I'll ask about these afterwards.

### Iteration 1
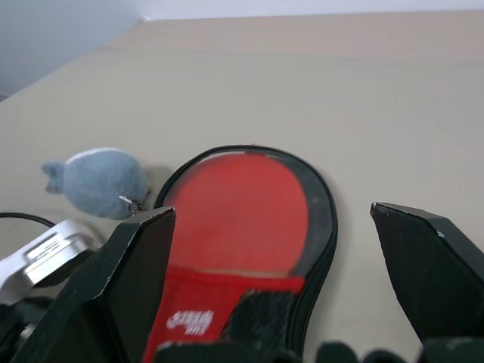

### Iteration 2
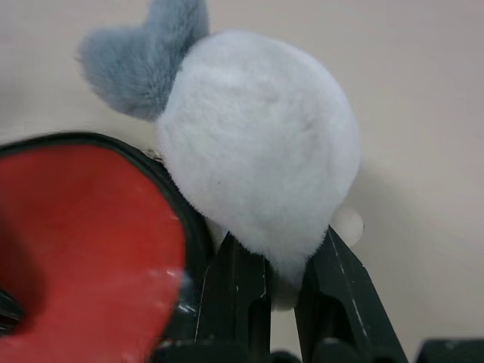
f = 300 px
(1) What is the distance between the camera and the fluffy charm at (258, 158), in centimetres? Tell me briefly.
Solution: About 6.2 cm.
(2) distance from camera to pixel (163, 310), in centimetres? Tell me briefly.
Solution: About 13.2 cm from the camera.
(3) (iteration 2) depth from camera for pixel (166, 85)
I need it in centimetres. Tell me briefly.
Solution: Roughly 7.1 cm from the viewpoint.
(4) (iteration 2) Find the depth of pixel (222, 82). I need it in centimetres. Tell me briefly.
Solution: 6.5 cm.
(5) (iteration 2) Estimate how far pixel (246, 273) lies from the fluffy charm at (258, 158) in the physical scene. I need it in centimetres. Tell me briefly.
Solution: Approximately 2.4 cm.
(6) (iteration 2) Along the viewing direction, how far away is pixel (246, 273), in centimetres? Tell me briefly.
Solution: About 6.1 cm from the camera.
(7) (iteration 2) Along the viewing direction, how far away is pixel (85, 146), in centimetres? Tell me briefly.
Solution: 17.4 cm.
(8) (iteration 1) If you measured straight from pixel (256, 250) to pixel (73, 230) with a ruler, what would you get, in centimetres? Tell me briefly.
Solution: 14.0 cm
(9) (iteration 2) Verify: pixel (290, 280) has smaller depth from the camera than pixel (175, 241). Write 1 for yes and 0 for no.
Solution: 1
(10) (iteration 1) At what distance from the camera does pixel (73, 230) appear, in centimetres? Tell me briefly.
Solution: It's about 21.0 cm away.
